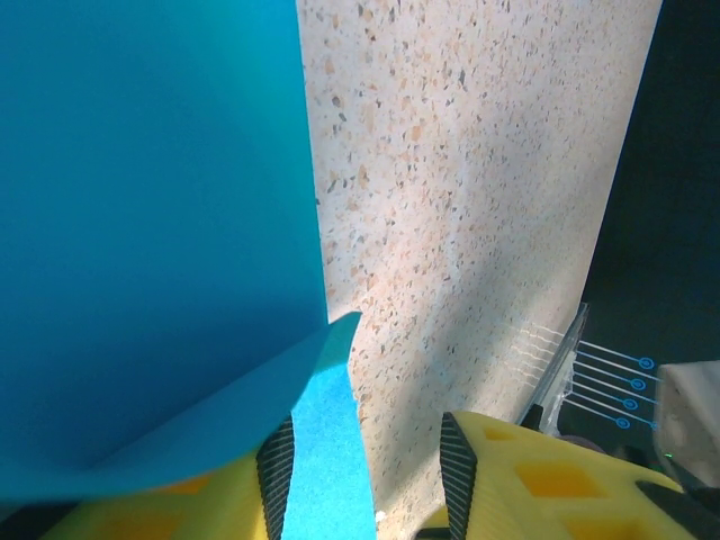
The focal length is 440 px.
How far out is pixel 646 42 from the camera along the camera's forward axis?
0.378 m

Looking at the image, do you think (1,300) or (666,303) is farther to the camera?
(666,303)

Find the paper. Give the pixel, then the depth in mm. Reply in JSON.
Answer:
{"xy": [147, 225], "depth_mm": 61}

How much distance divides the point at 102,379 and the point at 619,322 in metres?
0.638

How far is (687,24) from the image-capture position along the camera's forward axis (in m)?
0.429

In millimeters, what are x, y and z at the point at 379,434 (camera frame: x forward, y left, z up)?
(152, -7, -58)

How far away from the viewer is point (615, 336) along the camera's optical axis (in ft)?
1.911

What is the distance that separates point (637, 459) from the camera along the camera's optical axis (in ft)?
0.568

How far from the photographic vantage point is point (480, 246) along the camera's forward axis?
0.597 feet

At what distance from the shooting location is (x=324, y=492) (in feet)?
0.412

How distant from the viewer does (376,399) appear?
0.142 meters

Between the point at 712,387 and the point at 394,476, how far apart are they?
0.372ft

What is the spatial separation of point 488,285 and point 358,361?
0.340 ft

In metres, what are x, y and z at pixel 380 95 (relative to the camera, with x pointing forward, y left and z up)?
(0.099, -0.005, 0.039)

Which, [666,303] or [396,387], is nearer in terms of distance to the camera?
[396,387]

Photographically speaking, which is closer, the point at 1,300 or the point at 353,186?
the point at 1,300

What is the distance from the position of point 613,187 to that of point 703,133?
0.317ft

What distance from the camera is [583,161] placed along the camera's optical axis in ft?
1.002
